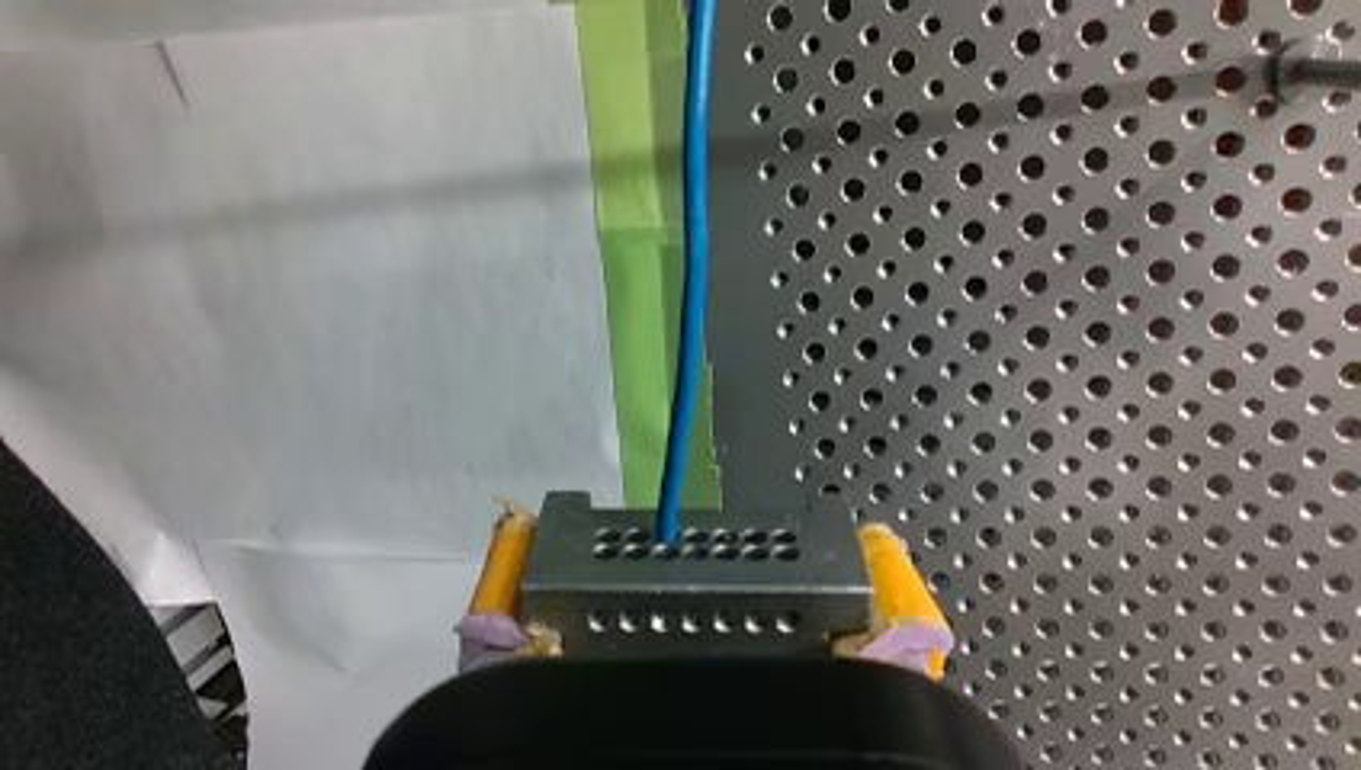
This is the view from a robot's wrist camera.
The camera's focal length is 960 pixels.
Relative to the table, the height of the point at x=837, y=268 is 0.0cm.
